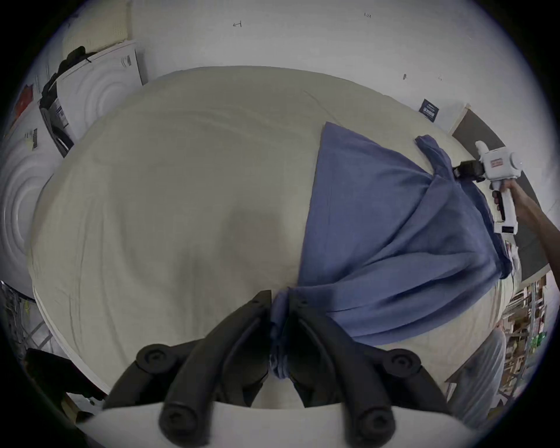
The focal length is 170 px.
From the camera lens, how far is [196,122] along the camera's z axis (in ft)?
0.726

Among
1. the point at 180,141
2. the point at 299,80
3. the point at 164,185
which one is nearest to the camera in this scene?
the point at 164,185

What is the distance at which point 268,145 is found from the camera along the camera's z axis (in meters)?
0.204

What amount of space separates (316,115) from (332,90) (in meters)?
0.285

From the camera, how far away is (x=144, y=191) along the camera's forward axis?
15.2 cm

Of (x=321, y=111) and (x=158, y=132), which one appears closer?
(x=158, y=132)

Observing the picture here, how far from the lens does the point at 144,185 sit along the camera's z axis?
155 millimetres

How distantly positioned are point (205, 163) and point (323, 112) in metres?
0.256

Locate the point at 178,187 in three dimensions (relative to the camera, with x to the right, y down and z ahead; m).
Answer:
(-0.114, -0.042, 0.161)

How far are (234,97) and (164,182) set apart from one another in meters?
0.263

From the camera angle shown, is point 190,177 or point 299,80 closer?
point 190,177

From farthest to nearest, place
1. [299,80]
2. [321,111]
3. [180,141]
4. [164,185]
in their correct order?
[299,80]
[321,111]
[180,141]
[164,185]

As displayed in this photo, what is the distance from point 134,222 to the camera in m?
0.134

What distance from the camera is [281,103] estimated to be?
0.277 metres

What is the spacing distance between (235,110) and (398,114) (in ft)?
1.991

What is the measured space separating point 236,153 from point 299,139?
0.093m

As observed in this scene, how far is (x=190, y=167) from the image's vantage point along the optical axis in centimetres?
17.4

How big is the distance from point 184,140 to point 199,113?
0.095 m

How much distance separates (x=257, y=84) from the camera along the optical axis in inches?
13.74

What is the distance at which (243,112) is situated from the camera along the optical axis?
24.5cm

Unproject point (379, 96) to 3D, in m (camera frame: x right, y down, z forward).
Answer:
(0.481, -0.628, 0.550)

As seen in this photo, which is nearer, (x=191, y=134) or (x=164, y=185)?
(x=164, y=185)

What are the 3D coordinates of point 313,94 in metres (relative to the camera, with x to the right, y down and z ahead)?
(0.086, -0.343, 0.342)
